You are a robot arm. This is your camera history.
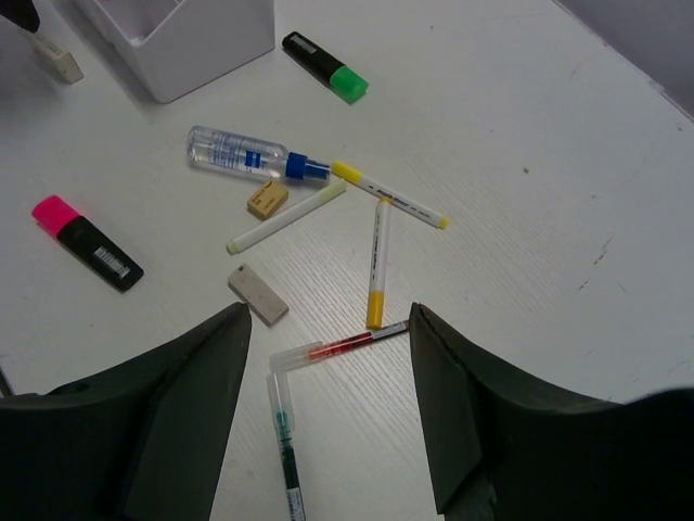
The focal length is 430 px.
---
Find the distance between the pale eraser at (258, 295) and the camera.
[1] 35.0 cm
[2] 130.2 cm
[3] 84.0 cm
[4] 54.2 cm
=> [1]
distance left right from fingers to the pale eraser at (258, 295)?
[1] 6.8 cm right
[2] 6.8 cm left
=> [2]
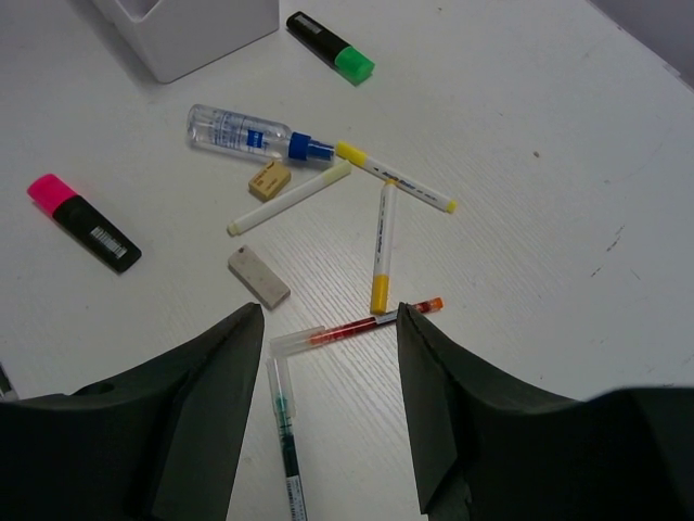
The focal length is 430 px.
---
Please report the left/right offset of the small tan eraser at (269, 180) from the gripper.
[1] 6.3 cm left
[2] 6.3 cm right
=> [1]
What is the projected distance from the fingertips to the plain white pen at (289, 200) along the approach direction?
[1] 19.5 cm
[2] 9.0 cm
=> [1]
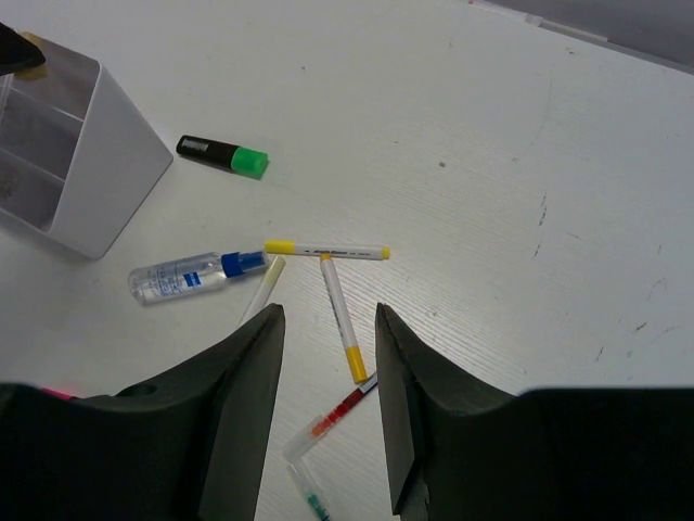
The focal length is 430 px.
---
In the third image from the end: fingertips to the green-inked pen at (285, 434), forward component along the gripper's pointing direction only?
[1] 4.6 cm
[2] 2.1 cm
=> [2]
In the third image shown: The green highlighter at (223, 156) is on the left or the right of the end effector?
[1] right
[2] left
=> [2]
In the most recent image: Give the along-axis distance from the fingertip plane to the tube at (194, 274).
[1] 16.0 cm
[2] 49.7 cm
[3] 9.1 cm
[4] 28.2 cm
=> [1]
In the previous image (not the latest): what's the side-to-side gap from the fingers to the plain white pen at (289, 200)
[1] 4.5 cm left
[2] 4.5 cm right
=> [1]
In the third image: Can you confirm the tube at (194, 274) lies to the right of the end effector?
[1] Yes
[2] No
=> [2]
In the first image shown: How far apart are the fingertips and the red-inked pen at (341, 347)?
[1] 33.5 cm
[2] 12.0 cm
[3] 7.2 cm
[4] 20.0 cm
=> [4]
